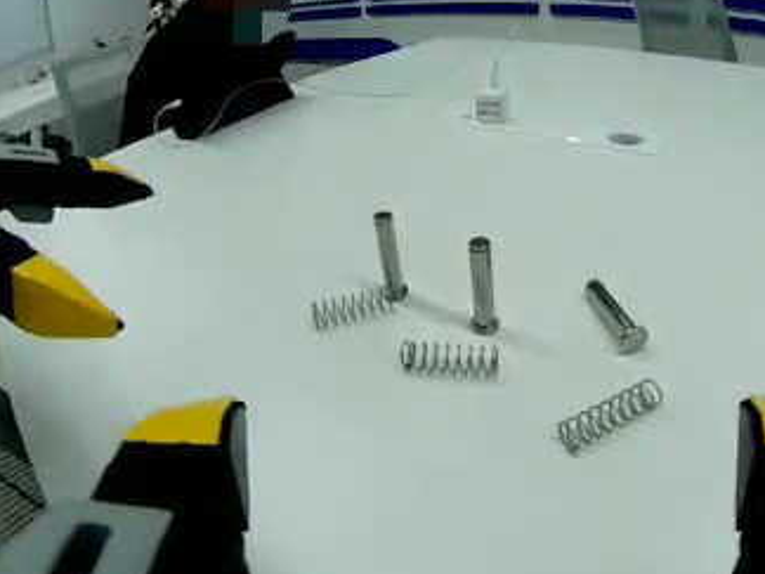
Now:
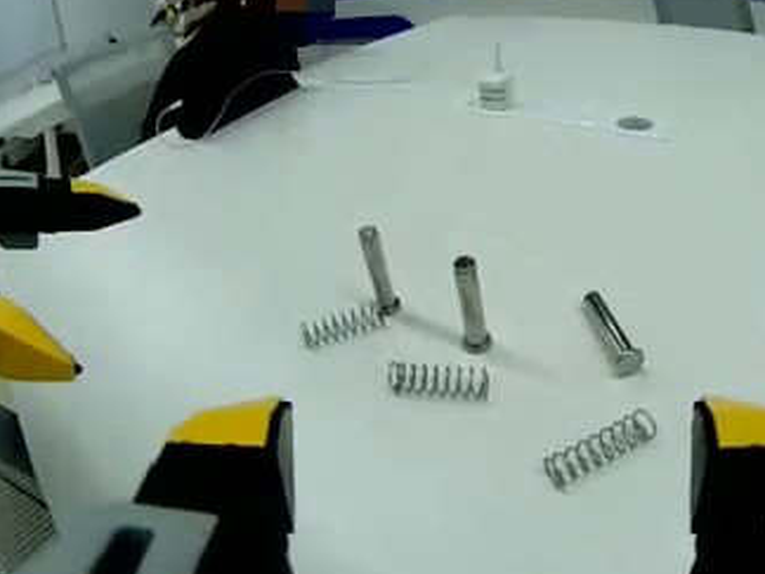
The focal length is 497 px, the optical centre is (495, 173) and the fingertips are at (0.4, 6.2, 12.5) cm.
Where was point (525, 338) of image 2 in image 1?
[530, 322]
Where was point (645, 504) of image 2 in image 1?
[654, 467]
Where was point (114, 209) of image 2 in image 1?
[130, 189]
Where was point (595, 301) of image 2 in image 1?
[597, 288]
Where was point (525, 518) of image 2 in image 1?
[537, 482]
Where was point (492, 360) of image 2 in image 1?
[500, 340]
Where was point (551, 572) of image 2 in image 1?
[567, 532]
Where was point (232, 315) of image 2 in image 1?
[239, 299]
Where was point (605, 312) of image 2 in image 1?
[608, 297]
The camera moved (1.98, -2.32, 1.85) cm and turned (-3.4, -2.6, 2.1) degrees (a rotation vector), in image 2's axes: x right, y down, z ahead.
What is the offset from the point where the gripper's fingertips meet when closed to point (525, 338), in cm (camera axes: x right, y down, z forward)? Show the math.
Same point in image 1: (530, 322)
Lens distortion: small
Without the rotation = (530, 322) rotated by (3.4, 2.6, -2.1) degrees = (557, 289)
Disparity in y = 289 - 338 = -49 px
Pixels from centre = 289 - 173 = 116 px
Depth = (focal length · move down - pixels from centre · move ahead) / disparity = (497 · (-2.32) - 116 · 1.85) / (-49) = (-1153.04 - 214.6) / (-49) = -1367.64 / (-49) = 27.9 cm
Right of the camera ≈ 1.7 cm
Down from the camera ≈ 9.6 cm
Offset = (right, down, depth) - fingertips = (1.7, 9.6, 27.9) - (0.4, 6.2, 12.5) = (1.3, 3.4, 15.4) cm
Between the fingers? no
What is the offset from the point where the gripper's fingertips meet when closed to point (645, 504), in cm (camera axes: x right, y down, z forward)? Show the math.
Same point in image 1: (654, 467)
Lens distortion: too large to triangulate
Depth ≈ 16.9 cm
Right of the camera ≈ 6.3 cm
Down from the camera ≈ 14.0 cm
Offset = (right, down, depth) - fingertips = (6.3, 14.0, 16.9) - (0.4, 6.2, 12.5) = (5.9, 7.8, 4.4) cm
Between the fingers? no
